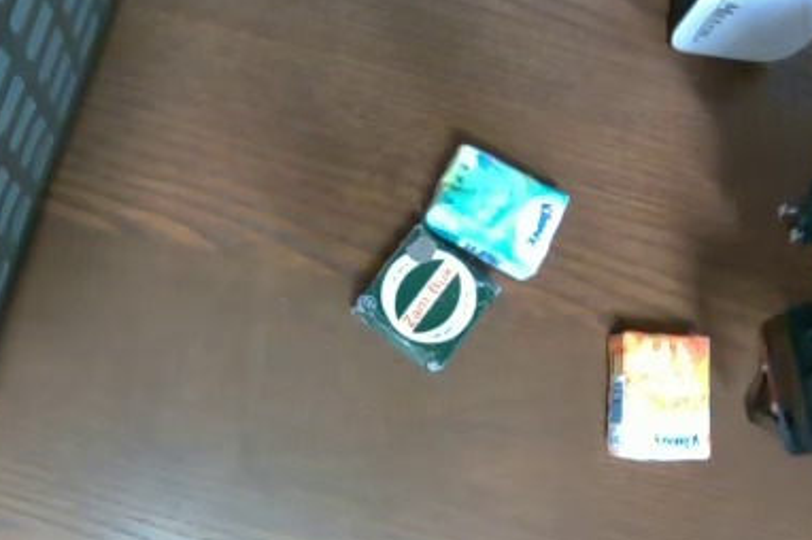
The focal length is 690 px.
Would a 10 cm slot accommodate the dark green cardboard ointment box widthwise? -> Yes.
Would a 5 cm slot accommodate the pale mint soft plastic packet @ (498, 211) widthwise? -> No.
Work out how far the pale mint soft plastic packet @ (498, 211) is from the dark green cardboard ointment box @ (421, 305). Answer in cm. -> roughly 7.0 cm
